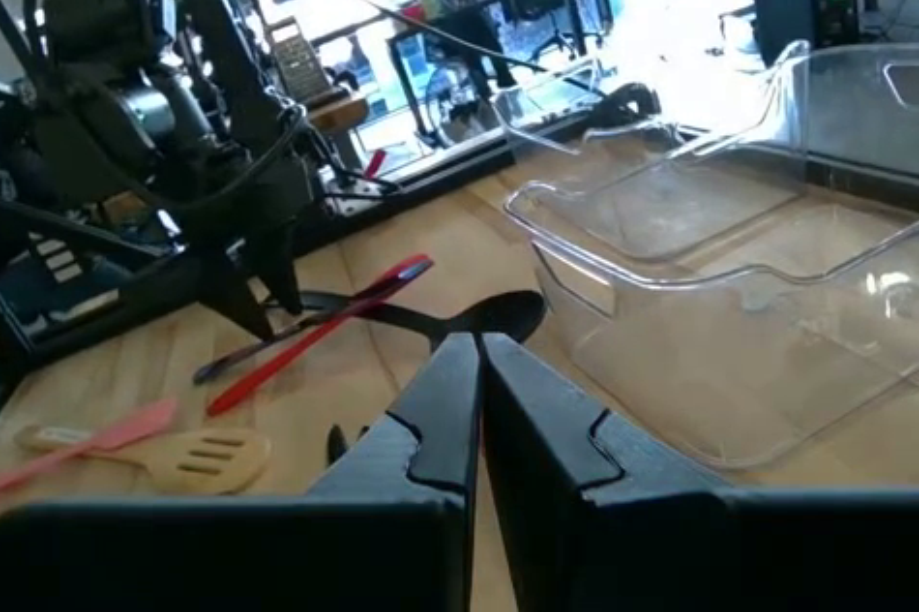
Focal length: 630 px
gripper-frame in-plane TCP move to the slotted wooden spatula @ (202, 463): 160 mm to the left; 214 mm down
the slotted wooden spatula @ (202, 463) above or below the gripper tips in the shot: below
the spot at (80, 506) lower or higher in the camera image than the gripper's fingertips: lower
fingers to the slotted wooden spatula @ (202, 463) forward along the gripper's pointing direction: 242 mm
